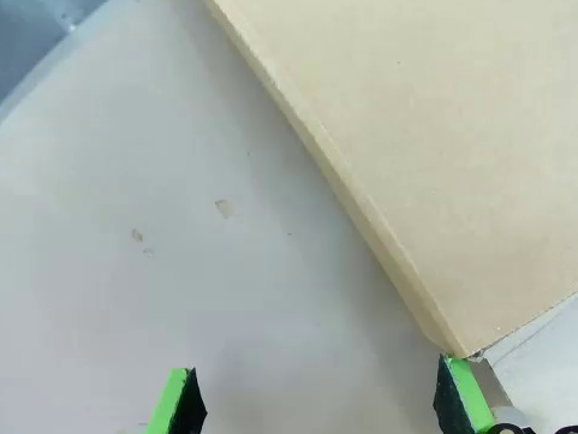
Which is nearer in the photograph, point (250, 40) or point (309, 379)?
point (250, 40)

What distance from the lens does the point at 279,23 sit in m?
0.15

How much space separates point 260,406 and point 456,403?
5.75 inches

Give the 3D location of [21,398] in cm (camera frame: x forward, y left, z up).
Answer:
(26.0, 19.8, -13.2)

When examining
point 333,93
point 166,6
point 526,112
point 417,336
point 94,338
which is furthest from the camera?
point 166,6

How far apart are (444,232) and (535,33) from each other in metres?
0.08

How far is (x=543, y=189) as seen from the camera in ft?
0.39

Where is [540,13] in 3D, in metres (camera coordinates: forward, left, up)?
(0.128, -0.090, 0.074)

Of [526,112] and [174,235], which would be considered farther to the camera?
[174,235]

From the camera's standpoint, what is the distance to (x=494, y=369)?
12.7 centimetres

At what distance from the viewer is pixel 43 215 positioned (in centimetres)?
28.1

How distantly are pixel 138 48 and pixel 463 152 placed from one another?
0.25 metres

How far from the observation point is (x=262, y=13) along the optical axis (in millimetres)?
158

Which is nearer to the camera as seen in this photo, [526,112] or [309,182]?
[526,112]

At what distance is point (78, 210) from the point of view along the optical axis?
0.28 metres

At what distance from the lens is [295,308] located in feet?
0.78

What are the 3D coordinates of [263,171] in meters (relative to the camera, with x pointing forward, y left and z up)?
(0.256, 0.015, 0.027)

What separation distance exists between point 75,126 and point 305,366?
23.0cm

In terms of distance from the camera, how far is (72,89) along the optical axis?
0.972ft

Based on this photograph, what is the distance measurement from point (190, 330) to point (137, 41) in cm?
20.9

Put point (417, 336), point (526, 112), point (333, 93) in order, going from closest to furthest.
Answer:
point (526, 112)
point (333, 93)
point (417, 336)

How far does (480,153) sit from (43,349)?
291mm

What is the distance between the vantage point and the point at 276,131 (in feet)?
0.85
